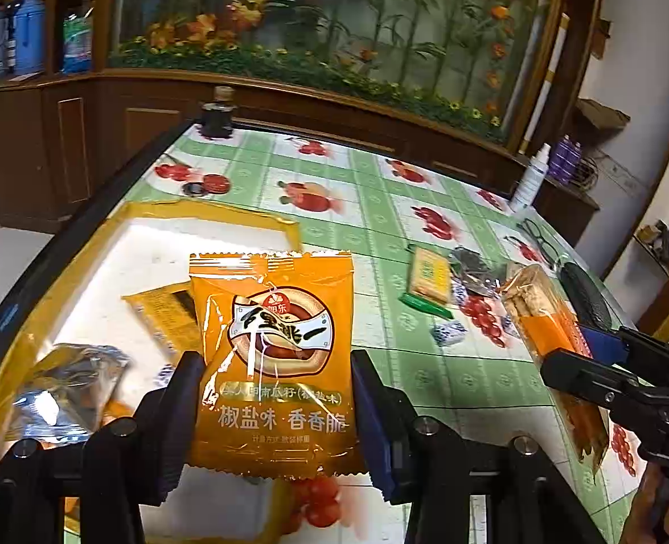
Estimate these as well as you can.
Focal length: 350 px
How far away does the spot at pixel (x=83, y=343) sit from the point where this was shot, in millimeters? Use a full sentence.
The spot at pixel (x=83, y=343) has a depth from the camera of 214 mm.
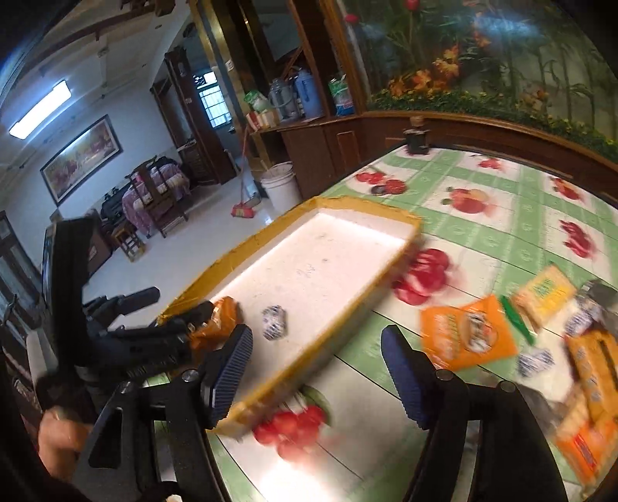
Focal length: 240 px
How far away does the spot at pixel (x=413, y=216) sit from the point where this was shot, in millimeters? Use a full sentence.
The spot at pixel (x=413, y=216) has a depth from the camera of 246 mm.
